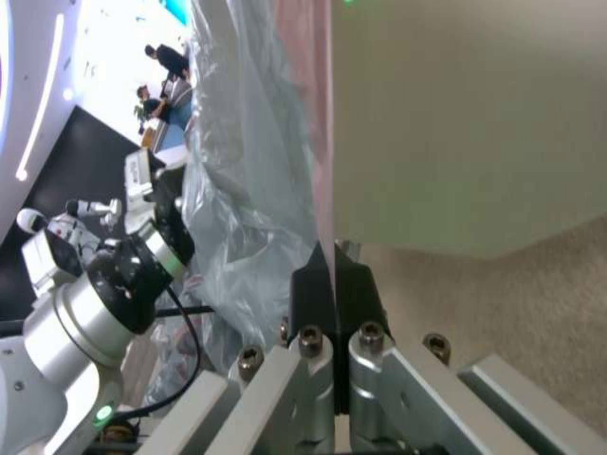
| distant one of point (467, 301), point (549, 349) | point (467, 301) |
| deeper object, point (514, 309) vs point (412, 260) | point (412, 260) |
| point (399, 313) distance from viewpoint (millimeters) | 525 |
